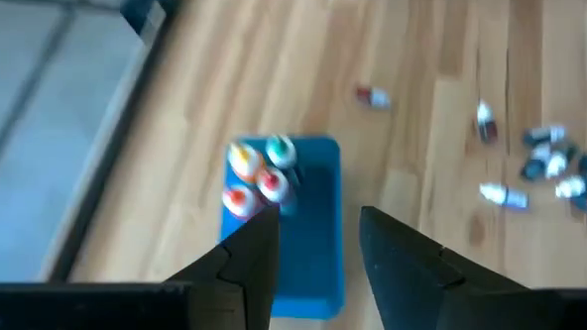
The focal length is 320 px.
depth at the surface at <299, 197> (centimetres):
40.2
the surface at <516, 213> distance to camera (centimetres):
36.8
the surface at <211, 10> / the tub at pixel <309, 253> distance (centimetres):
41.1
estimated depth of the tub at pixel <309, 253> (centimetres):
37.9
